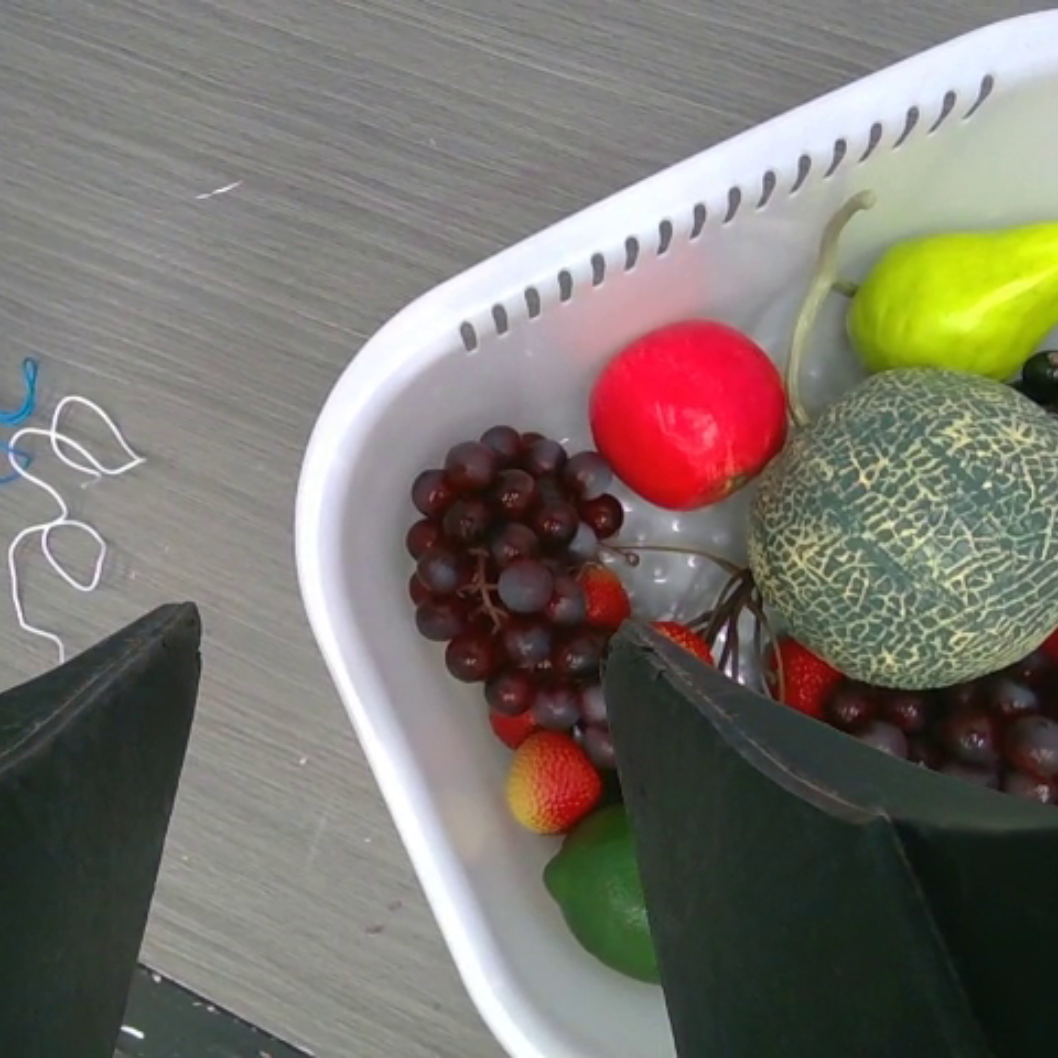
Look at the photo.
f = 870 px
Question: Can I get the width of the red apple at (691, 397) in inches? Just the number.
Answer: 2.9

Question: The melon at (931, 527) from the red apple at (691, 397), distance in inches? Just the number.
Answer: 3.9

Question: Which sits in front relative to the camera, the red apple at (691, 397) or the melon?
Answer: melon

